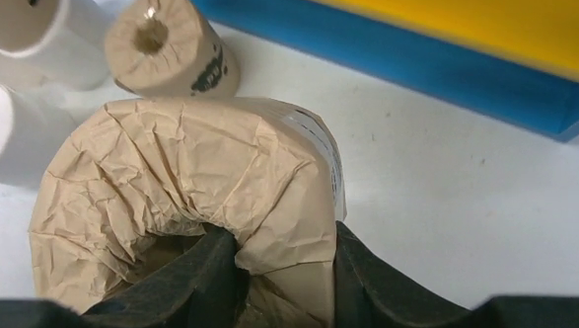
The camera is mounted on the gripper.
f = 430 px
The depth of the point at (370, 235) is 17.4 inches.
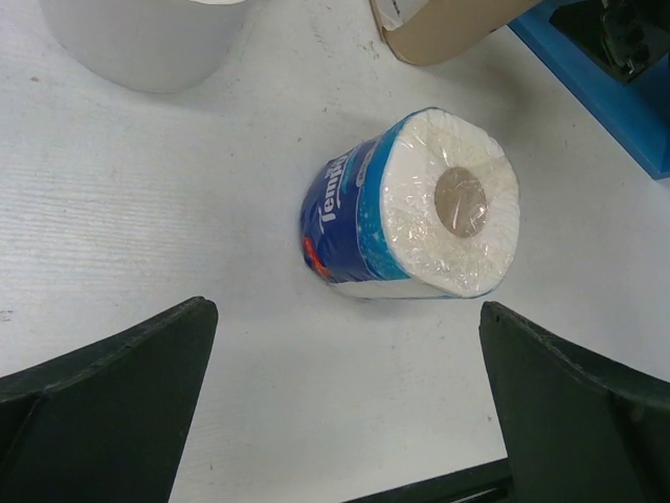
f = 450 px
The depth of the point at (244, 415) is 11.7 inches.
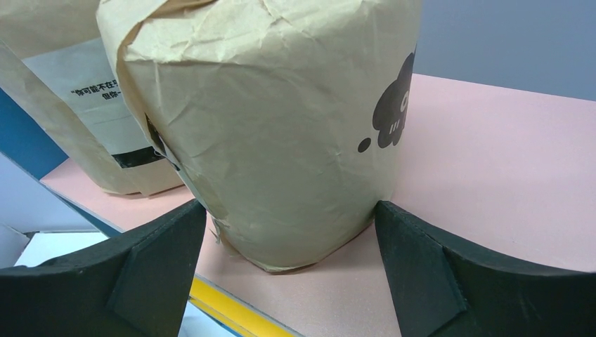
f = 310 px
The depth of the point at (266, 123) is 3.2 inches.
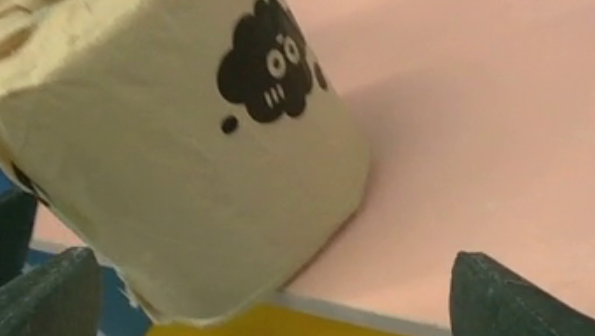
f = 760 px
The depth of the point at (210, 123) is 9.0 inches.
